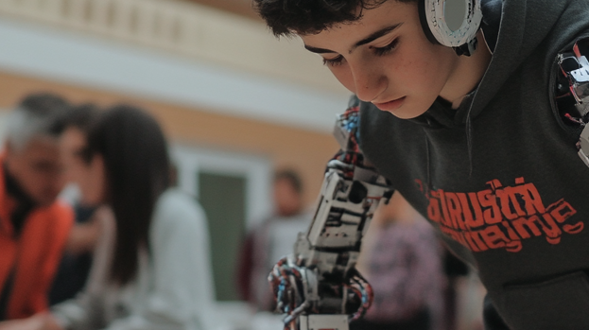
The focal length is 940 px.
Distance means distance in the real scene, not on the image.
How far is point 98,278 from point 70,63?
4750 millimetres

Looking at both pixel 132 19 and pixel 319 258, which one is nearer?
pixel 319 258

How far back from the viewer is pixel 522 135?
142 cm

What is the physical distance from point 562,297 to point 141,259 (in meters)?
1.70

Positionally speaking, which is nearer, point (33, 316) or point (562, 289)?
point (562, 289)

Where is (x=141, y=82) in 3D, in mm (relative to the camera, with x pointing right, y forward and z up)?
(-1271, 8037, 677)

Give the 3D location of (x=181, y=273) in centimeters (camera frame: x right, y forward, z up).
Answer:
(-34, 286, -33)

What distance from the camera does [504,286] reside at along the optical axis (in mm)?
1559

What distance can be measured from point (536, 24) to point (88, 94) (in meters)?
6.72

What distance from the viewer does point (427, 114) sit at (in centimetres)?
147

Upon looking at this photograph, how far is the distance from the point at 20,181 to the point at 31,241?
21 centimetres

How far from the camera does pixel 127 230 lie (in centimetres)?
288

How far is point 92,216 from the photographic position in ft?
11.9

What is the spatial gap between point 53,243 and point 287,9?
218 cm

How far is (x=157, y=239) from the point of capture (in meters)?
2.88

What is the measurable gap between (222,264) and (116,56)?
223 cm

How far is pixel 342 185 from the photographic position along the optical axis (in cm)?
167

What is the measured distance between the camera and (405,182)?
1.63 metres

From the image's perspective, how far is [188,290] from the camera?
2.87m

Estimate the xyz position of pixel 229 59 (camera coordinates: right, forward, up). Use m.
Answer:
(-0.58, 8.66, 0.95)

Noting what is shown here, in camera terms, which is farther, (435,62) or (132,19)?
(132,19)

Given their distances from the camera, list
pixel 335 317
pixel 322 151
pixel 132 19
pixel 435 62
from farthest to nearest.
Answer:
pixel 322 151 > pixel 132 19 > pixel 335 317 > pixel 435 62

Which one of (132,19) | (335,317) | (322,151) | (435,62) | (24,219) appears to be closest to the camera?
(435,62)
